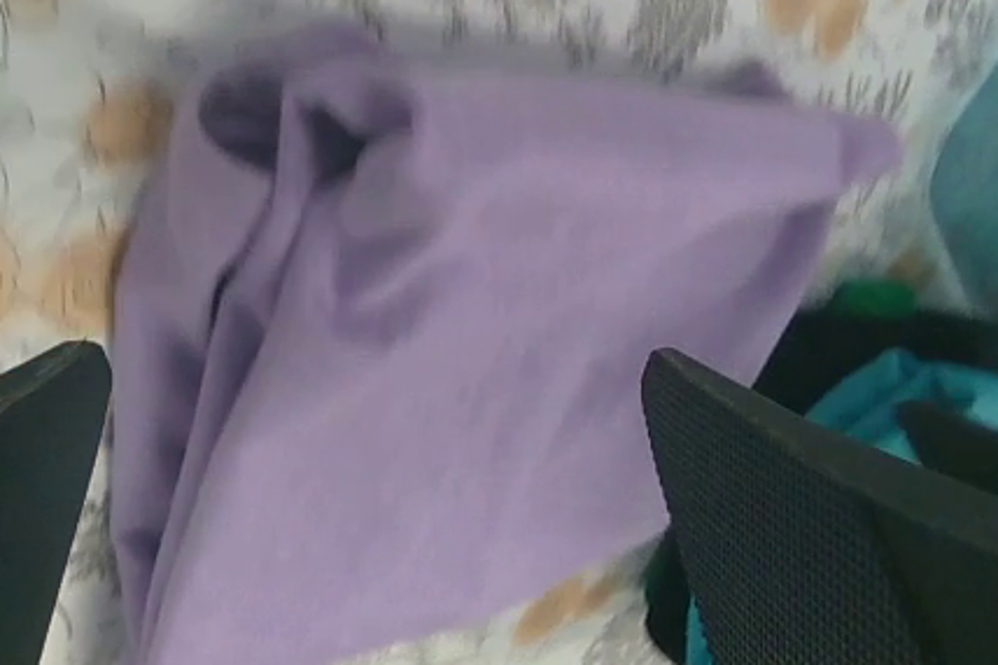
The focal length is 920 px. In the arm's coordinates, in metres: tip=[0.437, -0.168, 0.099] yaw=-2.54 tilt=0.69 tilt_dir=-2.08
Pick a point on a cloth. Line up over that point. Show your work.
Cloth: pixel (406, 278)
Going straight down, the gripper lands at: (201, 208)
Error right in the image ≈ 0.027 m
Error up in the image ≈ -0.009 m
Image right, in the arm's axes = (cos(yaw), sin(yaw)) = (cos(-2.54), sin(-2.54)) = (-0.824, -0.566)
Image up, in the arm's axes = (-sin(yaw), cos(yaw)) = (0.566, -0.824)
Move = error right * image right + error up * image up = 0.027 * (-0.824, -0.566) + (-0.009) * (0.566, -0.824) = (-0.027, -0.008) m
New position = tip + move = (0.437, -0.168) + (-0.027, -0.008) = (0.410, -0.176) m
Length of the move = sqrt((-0.027)^2 + (-0.008)^2) = 0.028 m
Lined up before the move (within 0.02 m)? 0.028 >= 0.02, so no
